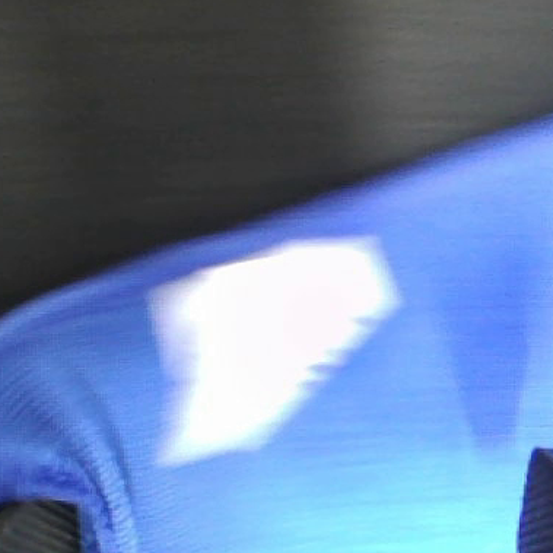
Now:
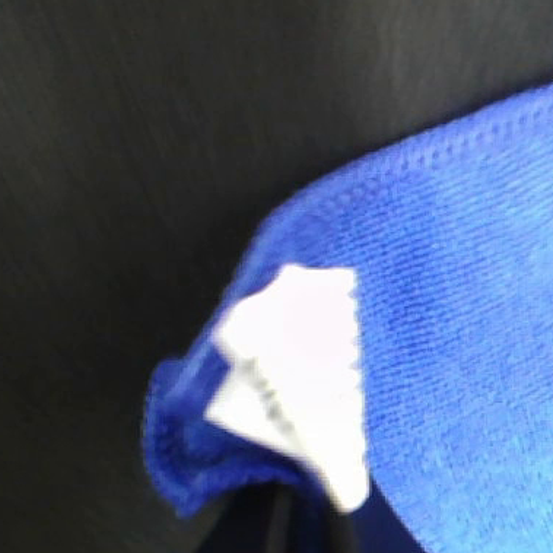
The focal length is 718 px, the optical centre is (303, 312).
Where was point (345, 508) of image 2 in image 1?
moved
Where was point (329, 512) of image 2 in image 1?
on the gripper
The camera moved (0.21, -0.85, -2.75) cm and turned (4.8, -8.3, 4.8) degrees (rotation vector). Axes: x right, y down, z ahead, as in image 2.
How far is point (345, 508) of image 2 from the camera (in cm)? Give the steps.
Same point in image 1: it moved, so can't triangulate
Depth by eye ≈ 9.5 cm
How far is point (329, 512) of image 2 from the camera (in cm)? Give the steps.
Same point in image 1: it moves with the camera, so can't triangulate
Depth by eye ≈ 9.6 cm
